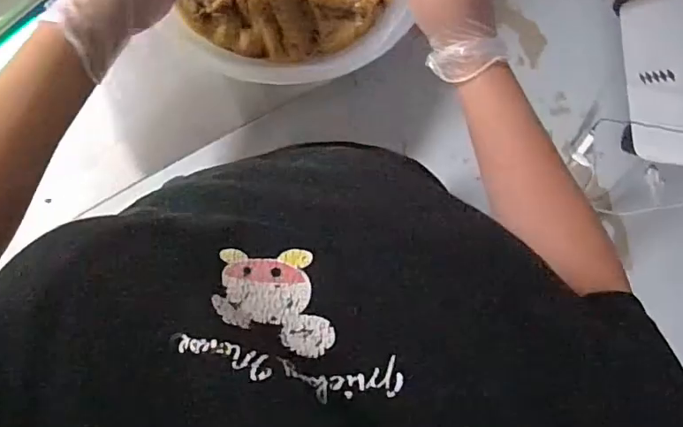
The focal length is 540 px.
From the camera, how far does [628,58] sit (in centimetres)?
132.9

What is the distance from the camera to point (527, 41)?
4.483 ft

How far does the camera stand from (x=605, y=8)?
1.37 m

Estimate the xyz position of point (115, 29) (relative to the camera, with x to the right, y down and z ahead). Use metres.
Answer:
(-0.135, -0.115, 0.299)

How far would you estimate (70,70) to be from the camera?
0.28m

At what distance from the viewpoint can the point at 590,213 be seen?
1.197 ft

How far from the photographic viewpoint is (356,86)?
1192mm

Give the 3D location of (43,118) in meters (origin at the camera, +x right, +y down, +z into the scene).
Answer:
(-0.170, -0.057, 0.276)

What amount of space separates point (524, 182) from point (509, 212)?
2.3 cm

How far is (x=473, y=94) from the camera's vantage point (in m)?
0.37

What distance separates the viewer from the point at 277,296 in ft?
0.64

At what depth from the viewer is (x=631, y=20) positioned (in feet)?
4.24

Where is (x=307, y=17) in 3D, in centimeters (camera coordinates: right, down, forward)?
(-2.4, -16.6, 44.1)
